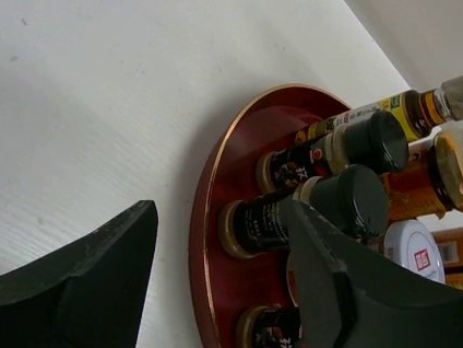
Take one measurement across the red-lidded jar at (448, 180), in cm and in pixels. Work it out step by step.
Actual span ≈ 5.6 cm
Edges: (438, 133), (454, 208)
Span in the image = √((454 - 438)² + (208 - 133)²) = 77 px
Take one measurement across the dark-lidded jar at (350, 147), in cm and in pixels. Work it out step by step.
Actual span ≈ 10.6 cm
Edges: (258, 162), (407, 138)
Span in the image = √((407 - 258)² + (162 - 138)²) = 151 px
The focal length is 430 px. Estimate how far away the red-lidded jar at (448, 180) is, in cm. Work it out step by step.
Depth = focal length × actual span / span in the image = 430 × 5.6 / 77 = 31.3 cm
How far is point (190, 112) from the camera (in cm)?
30.1
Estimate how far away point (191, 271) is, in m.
0.260
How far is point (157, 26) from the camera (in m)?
0.301
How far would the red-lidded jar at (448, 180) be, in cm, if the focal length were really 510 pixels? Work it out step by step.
Depth = focal length × actual span / span in the image = 510 × 5.6 / 77 = 37.1 cm
